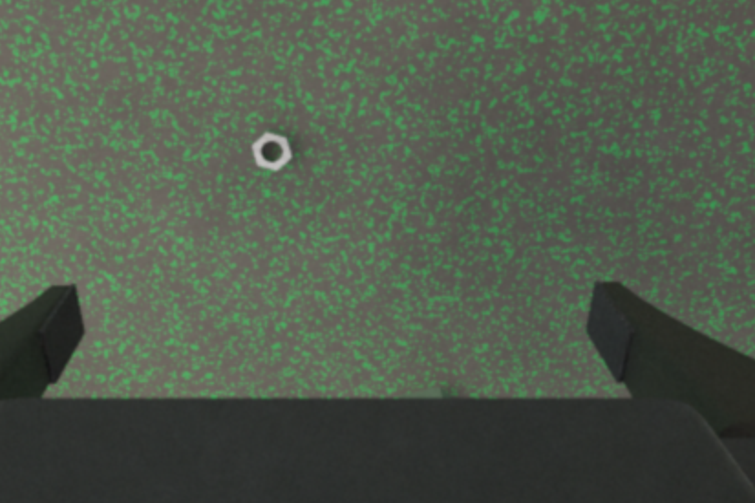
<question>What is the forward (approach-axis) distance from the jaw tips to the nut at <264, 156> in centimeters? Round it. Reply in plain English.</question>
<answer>Approx. 12 centimetres.</answer>
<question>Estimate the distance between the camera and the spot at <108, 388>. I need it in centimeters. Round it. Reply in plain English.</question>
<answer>The spot at <108, 388> sits about 30 centimetres away.</answer>
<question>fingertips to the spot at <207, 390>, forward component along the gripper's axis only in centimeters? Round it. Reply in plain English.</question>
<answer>Around 12 centimetres forward.</answer>
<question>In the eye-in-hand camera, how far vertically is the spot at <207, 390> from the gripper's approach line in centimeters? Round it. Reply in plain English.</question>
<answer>Just 12 centimetres down.</answer>
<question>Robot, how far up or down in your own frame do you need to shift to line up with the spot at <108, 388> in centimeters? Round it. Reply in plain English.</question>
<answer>Move 12 centimetres down.</answer>
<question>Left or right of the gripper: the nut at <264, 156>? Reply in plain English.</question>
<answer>The nut at <264, 156>? left.</answer>
